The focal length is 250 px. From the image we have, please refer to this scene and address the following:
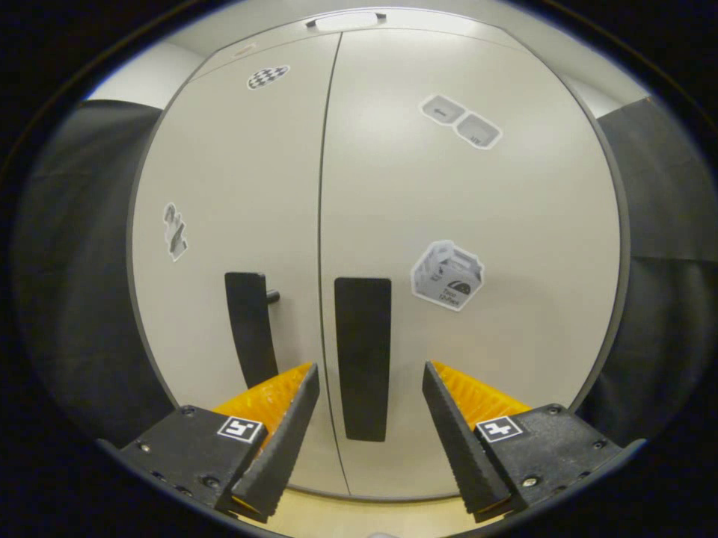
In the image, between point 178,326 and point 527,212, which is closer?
point 527,212

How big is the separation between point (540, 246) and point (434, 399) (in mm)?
130

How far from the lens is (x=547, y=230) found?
0.419ft

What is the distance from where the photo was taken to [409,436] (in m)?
0.161

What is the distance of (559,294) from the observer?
0.423 ft

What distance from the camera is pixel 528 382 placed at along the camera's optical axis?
0.138 meters

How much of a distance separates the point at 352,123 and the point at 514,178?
0.124 m

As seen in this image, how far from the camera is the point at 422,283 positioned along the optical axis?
0.484 feet

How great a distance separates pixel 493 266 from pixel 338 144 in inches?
5.60

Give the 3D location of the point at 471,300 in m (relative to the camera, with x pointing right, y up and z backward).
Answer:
(0.073, -0.023, -0.143)

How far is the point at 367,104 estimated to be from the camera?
14.3 centimetres

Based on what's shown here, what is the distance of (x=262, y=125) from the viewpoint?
16.0 centimetres

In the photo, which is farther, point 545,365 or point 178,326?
point 178,326

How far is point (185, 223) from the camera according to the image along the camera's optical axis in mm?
180

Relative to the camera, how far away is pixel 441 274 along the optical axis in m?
0.145

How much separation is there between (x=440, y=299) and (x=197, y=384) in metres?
0.269

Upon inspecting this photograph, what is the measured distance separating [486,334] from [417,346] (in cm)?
4.9

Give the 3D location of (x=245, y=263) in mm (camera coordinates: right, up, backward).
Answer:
(-86, 5, -169)

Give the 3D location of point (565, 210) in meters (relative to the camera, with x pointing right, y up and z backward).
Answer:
(0.150, 0.051, -0.122)

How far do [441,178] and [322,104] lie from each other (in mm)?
119
